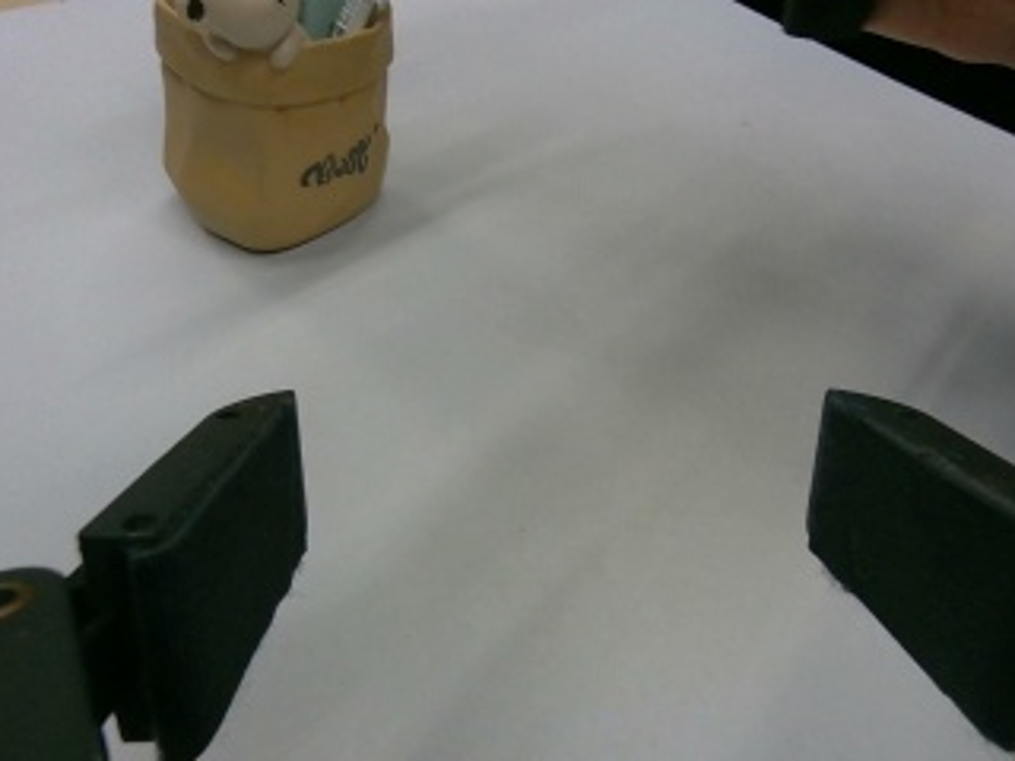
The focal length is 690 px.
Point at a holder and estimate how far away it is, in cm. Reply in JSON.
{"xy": [274, 150], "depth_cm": 22.8}
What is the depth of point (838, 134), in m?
0.411
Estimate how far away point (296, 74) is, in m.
0.214
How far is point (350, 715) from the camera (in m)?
0.166
